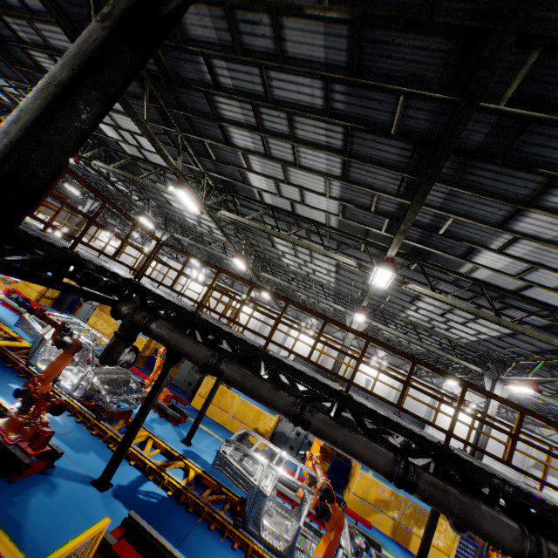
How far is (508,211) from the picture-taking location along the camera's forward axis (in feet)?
19.7

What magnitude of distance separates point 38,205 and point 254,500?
7604 millimetres

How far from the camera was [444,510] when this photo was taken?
4.60 metres

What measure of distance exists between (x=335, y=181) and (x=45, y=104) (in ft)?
21.4

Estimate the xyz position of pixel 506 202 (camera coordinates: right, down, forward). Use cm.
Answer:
(468, -156, 572)

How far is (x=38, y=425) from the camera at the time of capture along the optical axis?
5.77 metres

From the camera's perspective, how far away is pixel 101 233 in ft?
136

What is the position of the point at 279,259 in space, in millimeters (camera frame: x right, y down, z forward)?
(27, -1221, 17359)

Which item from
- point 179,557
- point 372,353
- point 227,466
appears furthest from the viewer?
point 372,353

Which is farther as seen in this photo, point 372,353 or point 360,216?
point 372,353

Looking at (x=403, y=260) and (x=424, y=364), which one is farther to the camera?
(x=403, y=260)

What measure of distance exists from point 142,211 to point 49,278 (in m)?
14.5

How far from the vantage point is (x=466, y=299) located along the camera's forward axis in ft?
34.6

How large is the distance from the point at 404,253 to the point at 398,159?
422cm

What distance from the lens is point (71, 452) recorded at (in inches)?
263

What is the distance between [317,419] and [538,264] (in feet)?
22.0

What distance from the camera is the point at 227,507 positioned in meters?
7.46

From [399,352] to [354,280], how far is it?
873 centimetres

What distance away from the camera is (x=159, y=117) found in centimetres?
915

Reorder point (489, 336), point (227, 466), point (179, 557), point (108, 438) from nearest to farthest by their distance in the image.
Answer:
point (179, 557)
point (227, 466)
point (108, 438)
point (489, 336)

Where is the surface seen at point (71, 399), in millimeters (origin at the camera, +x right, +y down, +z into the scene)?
(-6175, 3601, 8320)

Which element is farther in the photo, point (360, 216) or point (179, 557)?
point (360, 216)

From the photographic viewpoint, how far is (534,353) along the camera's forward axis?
39.1 feet
